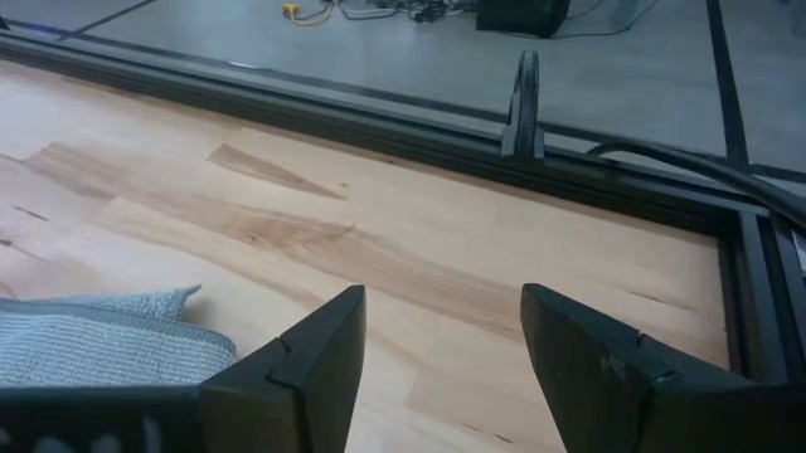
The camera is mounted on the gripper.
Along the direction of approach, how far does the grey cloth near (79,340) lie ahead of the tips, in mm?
40 millimetres

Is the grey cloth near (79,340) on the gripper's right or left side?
left

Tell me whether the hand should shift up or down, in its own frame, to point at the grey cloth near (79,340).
down

